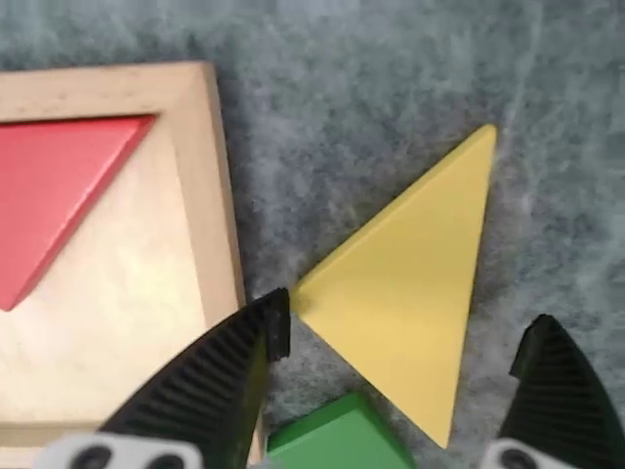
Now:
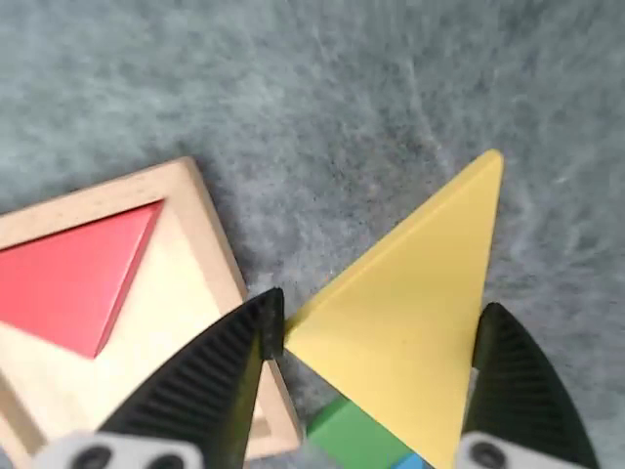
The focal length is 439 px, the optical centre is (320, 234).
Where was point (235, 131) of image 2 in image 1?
[275, 42]
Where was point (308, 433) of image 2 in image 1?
[270, 447]
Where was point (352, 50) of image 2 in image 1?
out of view
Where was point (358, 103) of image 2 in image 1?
[452, 44]
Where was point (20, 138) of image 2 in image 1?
out of view
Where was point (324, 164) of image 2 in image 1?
[382, 118]
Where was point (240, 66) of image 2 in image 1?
out of view
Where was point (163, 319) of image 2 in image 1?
[116, 277]
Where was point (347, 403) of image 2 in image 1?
[330, 420]
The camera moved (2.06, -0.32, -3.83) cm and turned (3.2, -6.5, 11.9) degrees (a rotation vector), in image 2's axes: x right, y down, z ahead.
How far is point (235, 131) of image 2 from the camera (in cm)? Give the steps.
In image 1: (275, 42)
Lens distortion: small
With the camera's turn undone = (275, 42) rotated by (-3.2, 6.5, -11.9) degrees = (290, 80)
Parallax in x = 290 − 235 = 55 px
Pixels from centre = 290 − 320 = -30 px
Depth = (focal length × move right − pixels from centre × move ahead) ÷ parallax = (439 × 2.06 − (-30) × (-3.83)) ÷ 55 = (904.34 − 114.9) ÷ 55 = 789.44 ÷ 55 = 14.4 cm
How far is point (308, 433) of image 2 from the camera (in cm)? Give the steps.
In image 1: (270, 447)
Lens distortion: small
With the camera's turn undone = (270, 447) rotated by (-3.2, 6.5, -11.9) degrees = (368, 479)
Parallax in x = 368 − 308 = 60 px
Pixels from centre = 368 − 320 = 48 px
Depth = (focal length × move right − pixels from centre × move ahead) ÷ parallax = (439 × 2.06 − 48 × (-3.83)) ÷ 60 = (904.34 − (-183.84)) ÷ 60 = 1088.18 ÷ 60 = 18.1 cm
